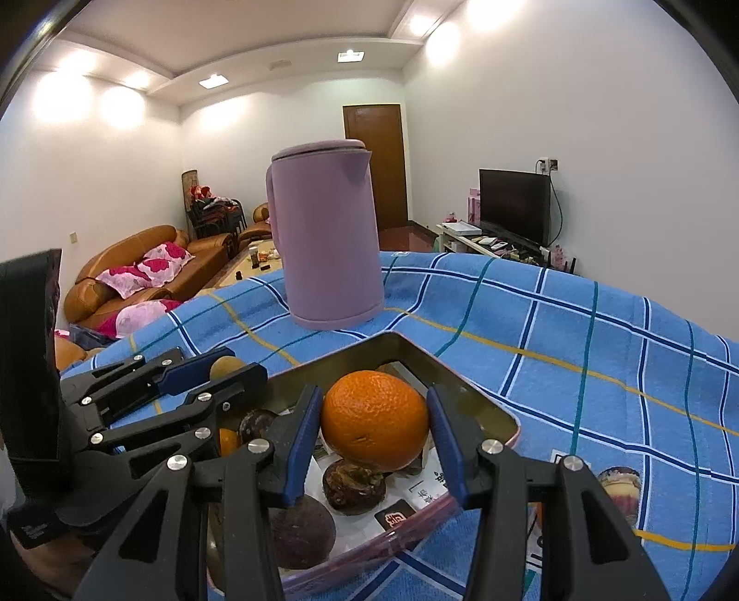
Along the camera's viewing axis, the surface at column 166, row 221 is 9.7 feet out.
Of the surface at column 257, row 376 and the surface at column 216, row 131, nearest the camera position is the surface at column 257, row 376.
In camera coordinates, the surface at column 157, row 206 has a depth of 9.0 feet.
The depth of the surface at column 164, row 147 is 8.8 feet.
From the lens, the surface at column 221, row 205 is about 10.7 feet away.
